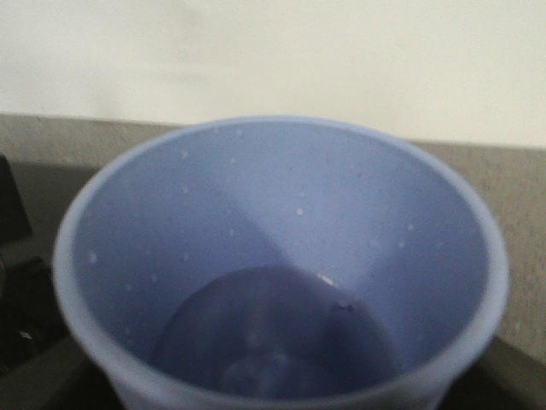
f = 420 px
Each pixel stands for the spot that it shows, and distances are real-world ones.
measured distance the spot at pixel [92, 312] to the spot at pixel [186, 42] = 13 inches
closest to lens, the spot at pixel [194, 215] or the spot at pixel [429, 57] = the spot at pixel [194, 215]
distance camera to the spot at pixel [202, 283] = 5 inches
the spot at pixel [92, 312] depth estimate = 3 inches
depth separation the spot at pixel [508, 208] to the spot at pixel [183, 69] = 3 inches
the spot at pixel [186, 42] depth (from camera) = 14 inches
